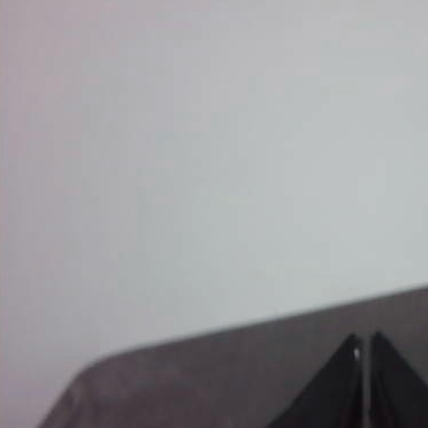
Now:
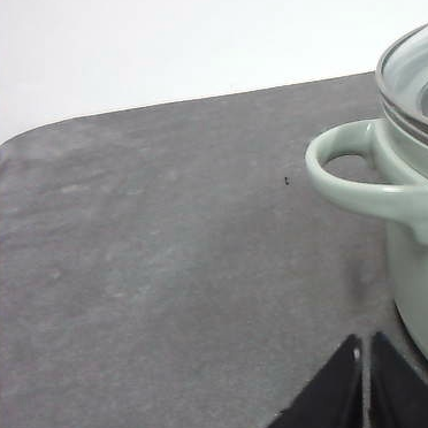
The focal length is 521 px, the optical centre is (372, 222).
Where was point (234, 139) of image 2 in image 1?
[282, 378]
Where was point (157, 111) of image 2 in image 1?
[210, 339]
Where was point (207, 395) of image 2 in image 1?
out of view
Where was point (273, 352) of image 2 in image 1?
out of view
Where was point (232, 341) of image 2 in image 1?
out of view
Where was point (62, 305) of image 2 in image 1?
out of view
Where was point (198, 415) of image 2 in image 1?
out of view
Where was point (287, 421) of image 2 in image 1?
on the gripper
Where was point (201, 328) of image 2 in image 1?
out of view
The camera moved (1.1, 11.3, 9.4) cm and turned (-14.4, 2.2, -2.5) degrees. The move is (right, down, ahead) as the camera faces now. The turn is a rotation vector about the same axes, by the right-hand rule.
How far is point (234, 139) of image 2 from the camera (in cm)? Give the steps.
Match in image 1: (282, 378)
Lens distortion: small
With the camera's turn undone = (282, 378) rotated by (14.4, -2.2, 2.5) degrees = (262, 239)
Shift in y = 239 − 139 = 100 px
Pixels from centre = 239 − 222 = 17 px
Depth = (focal length × move down − pixels from centre × move ahead) ÷ shift = (521 × 11.3 − 17 × 9.4) ÷ 100 = (5887.3 − 159.8) ÷ 100 = 5727.5 ÷ 100 = 57.3 cm
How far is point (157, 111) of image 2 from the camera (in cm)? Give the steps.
Match in image 1: (210, 339)
Lens distortion: small
With the camera's turn undone = (210, 339) rotated by (14.4, -2.2, 2.5) degrees = (190, 199)
Shift in y = 199 − 111 = 88 px
Pixels from centre = 199 − 222 = -23 px
Depth = (focal length × move down − pixels from centre × move ahead) ÷ shift = (521 × 11.3 − (-23) × 9.4) ÷ 88 = (5887.3 − (-216.2)) ÷ 88 = 6103.5 ÷ 88 = 69.4 cm
